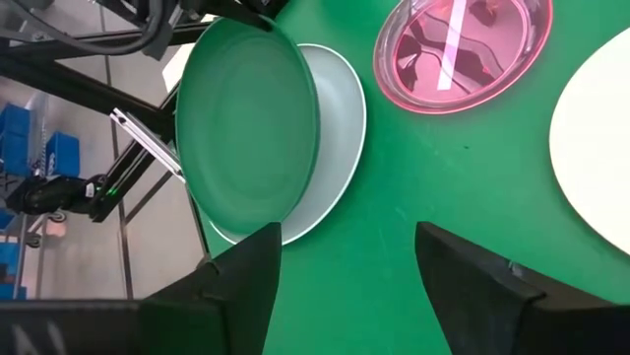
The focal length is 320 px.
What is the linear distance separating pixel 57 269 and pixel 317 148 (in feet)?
12.320

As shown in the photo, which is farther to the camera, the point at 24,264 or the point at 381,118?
the point at 24,264

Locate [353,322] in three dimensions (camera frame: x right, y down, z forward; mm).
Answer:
(35, 134, 297)

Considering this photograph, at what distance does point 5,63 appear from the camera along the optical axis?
387mm

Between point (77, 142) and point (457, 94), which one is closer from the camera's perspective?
point (457, 94)

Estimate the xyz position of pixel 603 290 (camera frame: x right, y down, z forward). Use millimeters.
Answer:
(188, 72, 207)

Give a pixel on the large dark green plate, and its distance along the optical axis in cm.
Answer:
(247,118), 37.8 cm

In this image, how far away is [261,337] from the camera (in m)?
0.084

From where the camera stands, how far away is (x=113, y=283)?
234.4 centimetres

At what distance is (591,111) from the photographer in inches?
9.04

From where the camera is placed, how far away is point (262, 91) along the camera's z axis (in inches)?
14.11

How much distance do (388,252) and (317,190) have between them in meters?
0.100

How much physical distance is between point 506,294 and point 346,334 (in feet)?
0.873

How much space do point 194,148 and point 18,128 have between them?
14.619 ft

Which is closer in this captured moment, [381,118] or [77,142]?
[381,118]

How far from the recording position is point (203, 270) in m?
0.070

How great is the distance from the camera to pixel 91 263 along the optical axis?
263.7 centimetres

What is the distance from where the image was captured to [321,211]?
328 mm
